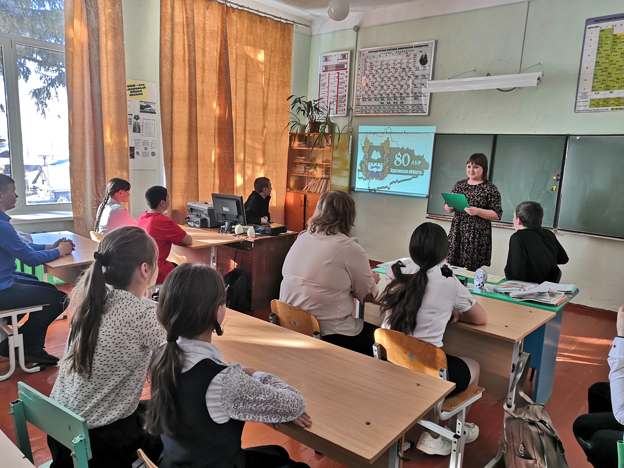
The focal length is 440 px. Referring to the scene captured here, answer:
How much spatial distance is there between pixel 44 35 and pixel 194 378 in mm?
4679

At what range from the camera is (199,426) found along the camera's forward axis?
1.12m

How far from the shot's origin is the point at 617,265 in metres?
4.38

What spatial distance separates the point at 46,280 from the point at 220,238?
1924mm

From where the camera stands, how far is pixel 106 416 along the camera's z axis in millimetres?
1381

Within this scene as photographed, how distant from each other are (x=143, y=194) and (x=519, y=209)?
4.06m

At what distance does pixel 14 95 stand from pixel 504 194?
5181 mm

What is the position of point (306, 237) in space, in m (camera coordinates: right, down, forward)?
(-0.03, 0.02, 2.38)

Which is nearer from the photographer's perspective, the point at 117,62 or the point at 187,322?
the point at 187,322

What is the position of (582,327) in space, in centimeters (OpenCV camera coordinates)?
(252, 87, 411)

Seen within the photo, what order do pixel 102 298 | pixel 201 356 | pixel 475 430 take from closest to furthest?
pixel 201 356 → pixel 102 298 → pixel 475 430

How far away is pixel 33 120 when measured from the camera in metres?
4.49

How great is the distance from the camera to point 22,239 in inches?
116

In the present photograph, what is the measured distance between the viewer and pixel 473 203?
3.77 metres

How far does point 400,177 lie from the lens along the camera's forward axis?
5828 mm

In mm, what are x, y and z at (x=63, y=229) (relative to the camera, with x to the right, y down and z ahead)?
(-2598, -52, 4629)

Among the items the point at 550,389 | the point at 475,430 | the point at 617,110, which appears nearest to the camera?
the point at 475,430

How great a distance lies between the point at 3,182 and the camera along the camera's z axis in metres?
2.86

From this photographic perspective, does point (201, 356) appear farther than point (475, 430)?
No

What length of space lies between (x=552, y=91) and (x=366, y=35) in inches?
103

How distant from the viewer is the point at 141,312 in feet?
4.61

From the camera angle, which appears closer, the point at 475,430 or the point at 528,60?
the point at 475,430

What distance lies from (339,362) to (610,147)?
4.07 m
